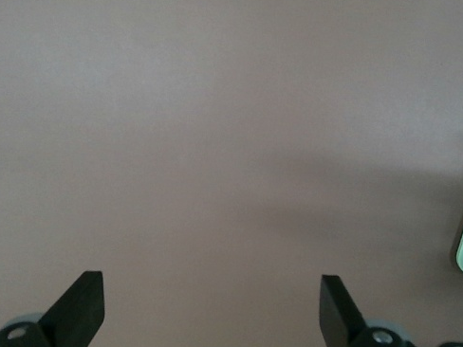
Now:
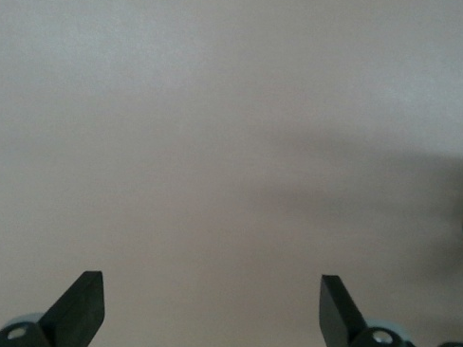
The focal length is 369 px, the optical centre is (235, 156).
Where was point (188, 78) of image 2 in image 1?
[189, 112]
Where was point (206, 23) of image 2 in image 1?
[208, 62]
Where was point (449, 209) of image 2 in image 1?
[437, 240]
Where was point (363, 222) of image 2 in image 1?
[355, 252]
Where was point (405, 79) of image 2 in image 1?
[393, 116]
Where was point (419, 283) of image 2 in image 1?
[410, 313]
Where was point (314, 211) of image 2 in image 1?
[308, 241]
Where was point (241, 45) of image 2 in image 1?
[240, 83]
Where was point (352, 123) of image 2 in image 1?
[344, 157]
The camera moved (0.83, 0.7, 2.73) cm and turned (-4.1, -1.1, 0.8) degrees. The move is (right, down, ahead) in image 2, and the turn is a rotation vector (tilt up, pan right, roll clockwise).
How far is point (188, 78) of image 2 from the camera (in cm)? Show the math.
Match in image 1: (189, 112)
Lens distortion: small
Without the rotation = (189, 112) rotated by (4.1, 1.1, -0.8) degrees = (195, 86)
Shift in y = 86 - 78 = 8 px, too small to triangulate
Depth: about 55.2 cm
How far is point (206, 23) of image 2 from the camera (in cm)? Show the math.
Match in image 1: (208, 62)
Lens distortion: small
Without the rotation = (208, 62) rotated by (4.1, 1.1, -0.8) degrees = (213, 34)
Shift in y = 34 - 23 = 11 px
Pixels from centre = 34 - 156 = -122 px
Depth = (focal length * move down - pixels from centre * move ahead) / shift = (369 * 0.7 - (-122) * 2.73) / 11 = (258.3 - (-333.06)) / 11 = 591.36 / 11 = 53.8 cm
